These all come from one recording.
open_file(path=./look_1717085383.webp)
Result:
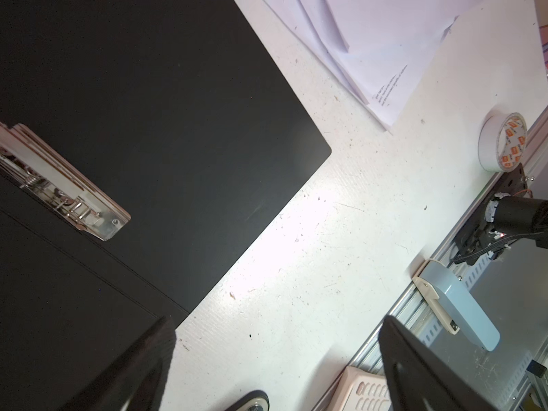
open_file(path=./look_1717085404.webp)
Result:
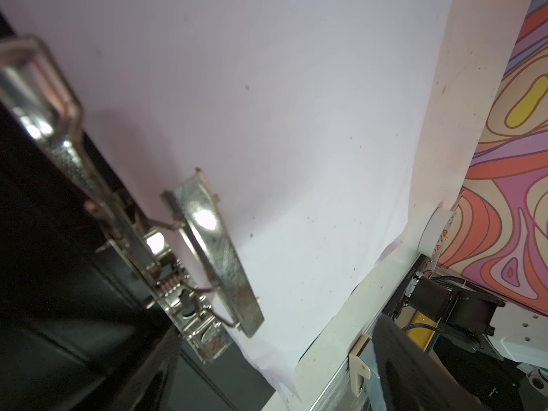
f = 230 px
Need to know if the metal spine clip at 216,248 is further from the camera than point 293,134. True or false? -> false
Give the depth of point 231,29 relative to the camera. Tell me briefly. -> It's about 6.6 centimeters away.
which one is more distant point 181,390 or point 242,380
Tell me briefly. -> That would be point 242,380.
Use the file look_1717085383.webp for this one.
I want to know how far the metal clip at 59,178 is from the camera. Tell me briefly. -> It's roughly 16.7 centimeters from the lens.
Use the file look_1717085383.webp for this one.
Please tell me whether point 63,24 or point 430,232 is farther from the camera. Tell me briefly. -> It's point 430,232.
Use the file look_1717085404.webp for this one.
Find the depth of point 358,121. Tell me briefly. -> That's 12.4 centimeters.
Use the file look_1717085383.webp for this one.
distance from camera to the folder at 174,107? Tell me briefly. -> Close to 20.9 centimeters.
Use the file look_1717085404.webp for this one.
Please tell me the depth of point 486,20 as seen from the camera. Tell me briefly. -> Roughly 23.5 centimeters.
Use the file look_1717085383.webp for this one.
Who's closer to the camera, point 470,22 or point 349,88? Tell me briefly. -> Point 349,88 sits closer.
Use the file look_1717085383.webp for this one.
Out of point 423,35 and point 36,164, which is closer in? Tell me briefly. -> I'd say point 36,164.
